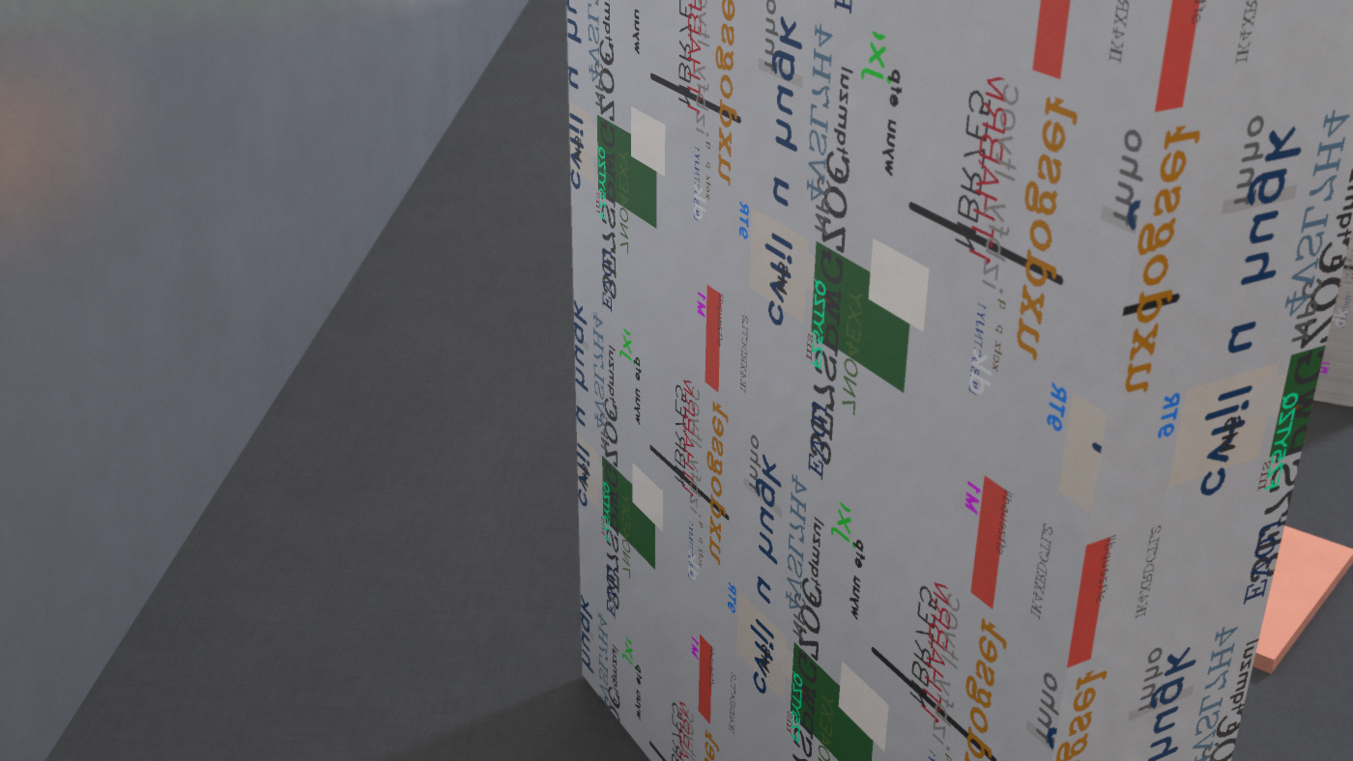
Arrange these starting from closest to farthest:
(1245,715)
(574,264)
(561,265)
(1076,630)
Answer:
(1076,630)
(574,264)
(1245,715)
(561,265)

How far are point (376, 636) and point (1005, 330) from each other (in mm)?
312

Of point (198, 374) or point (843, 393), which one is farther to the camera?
point (198, 374)

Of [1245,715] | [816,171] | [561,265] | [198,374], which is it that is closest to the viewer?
[816,171]

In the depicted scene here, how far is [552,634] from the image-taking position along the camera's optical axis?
51.5cm

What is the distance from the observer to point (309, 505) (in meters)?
0.589

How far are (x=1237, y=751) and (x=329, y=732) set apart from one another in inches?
11.19

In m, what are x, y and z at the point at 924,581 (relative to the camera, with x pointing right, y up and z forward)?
(0.051, -0.041, 0.303)

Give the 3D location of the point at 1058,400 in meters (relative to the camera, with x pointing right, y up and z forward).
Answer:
(0.066, -0.003, 0.255)

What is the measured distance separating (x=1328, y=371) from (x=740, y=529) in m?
0.410

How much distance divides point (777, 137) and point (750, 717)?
0.157 m

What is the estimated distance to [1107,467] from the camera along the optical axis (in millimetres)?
251

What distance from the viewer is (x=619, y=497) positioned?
43.4cm

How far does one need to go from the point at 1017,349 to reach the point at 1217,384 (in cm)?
3.4

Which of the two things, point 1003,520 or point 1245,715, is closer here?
point 1003,520

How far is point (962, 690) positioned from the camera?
11.80 inches

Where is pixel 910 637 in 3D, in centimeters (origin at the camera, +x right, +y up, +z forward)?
(4.9, -5.4, 31.2)

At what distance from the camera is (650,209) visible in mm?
376

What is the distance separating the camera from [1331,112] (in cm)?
24.3

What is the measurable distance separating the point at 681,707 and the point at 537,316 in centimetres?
35.8

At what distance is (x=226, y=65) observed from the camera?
594mm

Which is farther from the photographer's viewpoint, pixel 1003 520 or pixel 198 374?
pixel 198 374

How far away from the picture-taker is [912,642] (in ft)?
1.024
